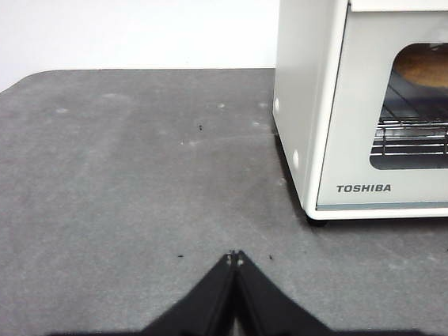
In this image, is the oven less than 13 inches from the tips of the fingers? yes
